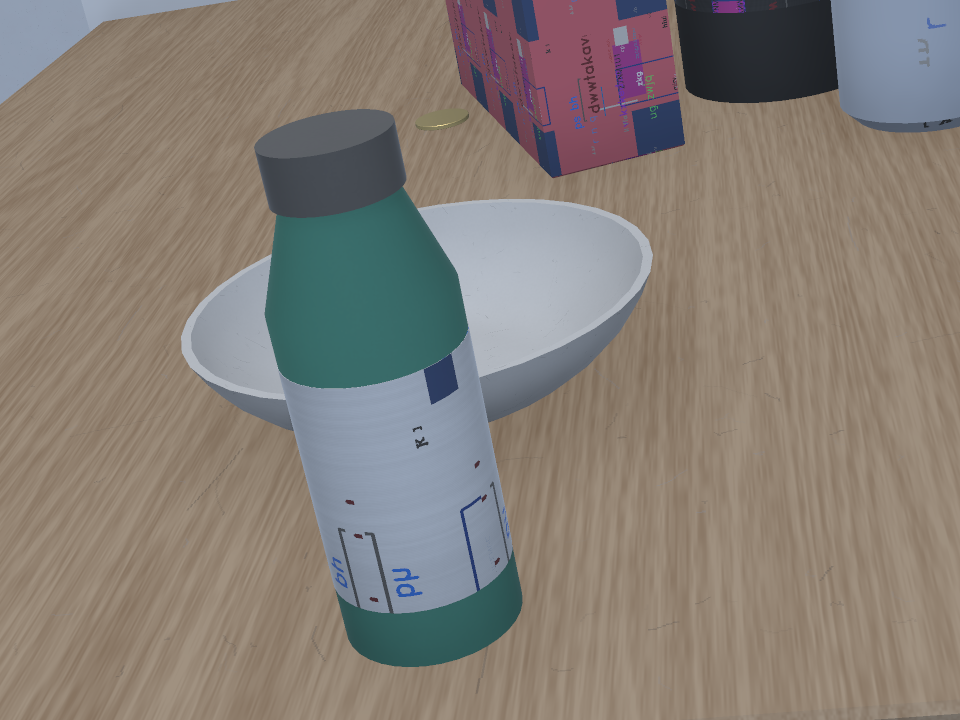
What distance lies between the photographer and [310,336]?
339 mm

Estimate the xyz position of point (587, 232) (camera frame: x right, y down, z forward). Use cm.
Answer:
(3.5, -4.1, 52.4)

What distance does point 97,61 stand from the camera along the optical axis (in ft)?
3.331

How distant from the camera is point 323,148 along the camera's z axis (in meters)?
0.330

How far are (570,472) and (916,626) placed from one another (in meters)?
0.116

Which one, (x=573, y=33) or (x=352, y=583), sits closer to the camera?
(x=352, y=583)

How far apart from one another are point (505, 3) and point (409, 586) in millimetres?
356

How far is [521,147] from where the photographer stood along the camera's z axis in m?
0.705

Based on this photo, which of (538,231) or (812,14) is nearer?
(538,231)

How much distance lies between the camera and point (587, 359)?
0.454m

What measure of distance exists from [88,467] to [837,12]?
337 millimetres

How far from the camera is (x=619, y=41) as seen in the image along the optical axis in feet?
2.114

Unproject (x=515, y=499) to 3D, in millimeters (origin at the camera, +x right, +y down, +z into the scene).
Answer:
(9, 37, 433)

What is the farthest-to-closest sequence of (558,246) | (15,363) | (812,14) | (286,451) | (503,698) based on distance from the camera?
(812,14) > (15,363) > (558,246) > (286,451) > (503,698)

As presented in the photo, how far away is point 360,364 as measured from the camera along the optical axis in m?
0.340

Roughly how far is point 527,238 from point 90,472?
16.1cm

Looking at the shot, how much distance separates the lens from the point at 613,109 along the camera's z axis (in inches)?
25.77
